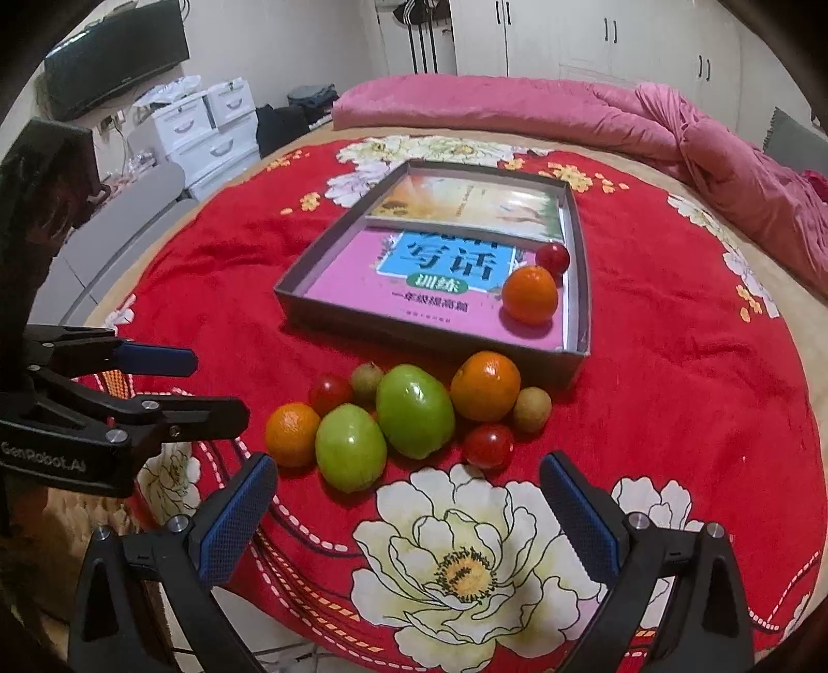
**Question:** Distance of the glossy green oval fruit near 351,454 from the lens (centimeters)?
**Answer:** 15.9 cm.

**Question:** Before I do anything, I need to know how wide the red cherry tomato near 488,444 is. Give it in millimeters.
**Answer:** 29 mm.

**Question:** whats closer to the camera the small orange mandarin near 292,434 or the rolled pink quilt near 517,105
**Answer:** The small orange mandarin.

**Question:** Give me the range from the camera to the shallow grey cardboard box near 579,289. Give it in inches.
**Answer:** 8.6 in.

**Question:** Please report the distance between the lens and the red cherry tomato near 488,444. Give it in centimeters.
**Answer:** 16.5 cm.

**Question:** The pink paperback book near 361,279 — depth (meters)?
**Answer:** 0.266 m.

